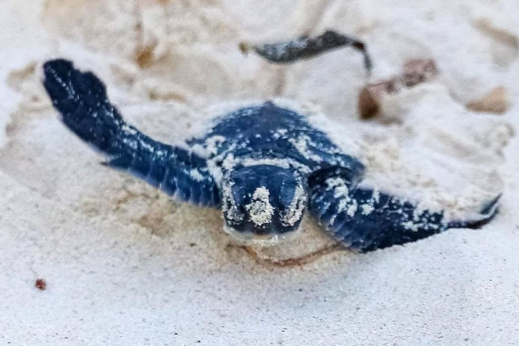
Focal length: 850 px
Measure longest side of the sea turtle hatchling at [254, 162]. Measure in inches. 3.1 in
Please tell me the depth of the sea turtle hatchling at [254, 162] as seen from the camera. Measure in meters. 0.147 m
